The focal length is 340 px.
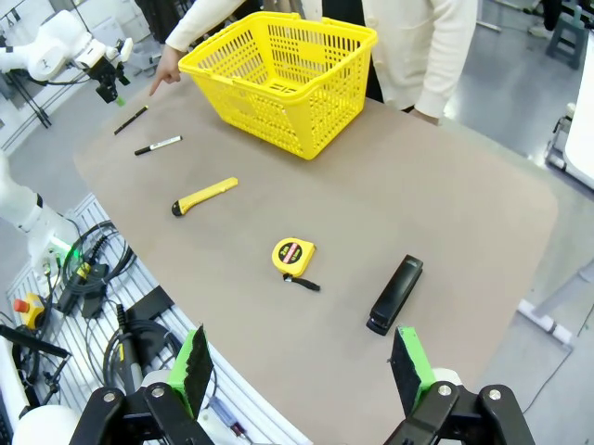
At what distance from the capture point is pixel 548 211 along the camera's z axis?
0.49 metres

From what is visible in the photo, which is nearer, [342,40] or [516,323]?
[342,40]

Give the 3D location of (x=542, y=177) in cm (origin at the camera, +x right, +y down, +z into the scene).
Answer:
(138.4, -30.6, 153.4)

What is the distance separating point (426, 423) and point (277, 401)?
1.334 ft

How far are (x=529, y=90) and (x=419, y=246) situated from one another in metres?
2.31

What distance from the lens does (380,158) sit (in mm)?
620

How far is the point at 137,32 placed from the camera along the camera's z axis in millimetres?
3327

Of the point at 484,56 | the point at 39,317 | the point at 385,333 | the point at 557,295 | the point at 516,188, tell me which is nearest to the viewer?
the point at 385,333

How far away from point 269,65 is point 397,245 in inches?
22.01

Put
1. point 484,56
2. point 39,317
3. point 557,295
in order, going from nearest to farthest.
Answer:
point 39,317 → point 557,295 → point 484,56

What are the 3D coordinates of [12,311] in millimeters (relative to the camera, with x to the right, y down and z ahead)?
(-940, 262, 802)

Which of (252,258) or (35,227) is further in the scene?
(35,227)

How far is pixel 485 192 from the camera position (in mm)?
537

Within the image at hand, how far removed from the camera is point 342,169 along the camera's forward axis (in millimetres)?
624

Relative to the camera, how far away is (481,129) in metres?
1.78

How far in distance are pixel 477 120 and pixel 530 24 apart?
2050mm

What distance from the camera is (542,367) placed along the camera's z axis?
1.09m

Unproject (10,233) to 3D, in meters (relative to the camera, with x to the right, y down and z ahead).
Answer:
(-2.573, 0.013, 2.237)

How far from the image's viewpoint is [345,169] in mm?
622

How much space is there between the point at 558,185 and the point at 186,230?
6.267ft

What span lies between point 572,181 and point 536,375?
45.31 inches

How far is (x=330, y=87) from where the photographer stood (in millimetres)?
528

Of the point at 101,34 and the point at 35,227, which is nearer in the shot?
the point at 35,227
